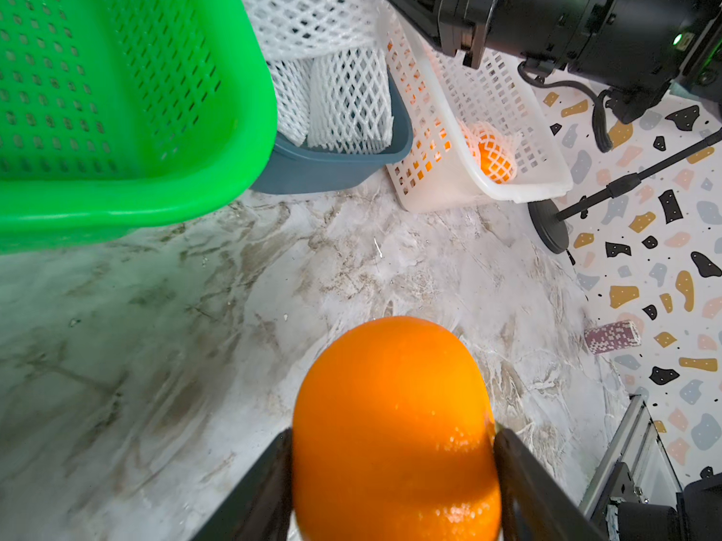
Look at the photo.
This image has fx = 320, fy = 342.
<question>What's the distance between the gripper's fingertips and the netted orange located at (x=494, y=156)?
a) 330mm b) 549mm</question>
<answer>a) 330mm</answer>
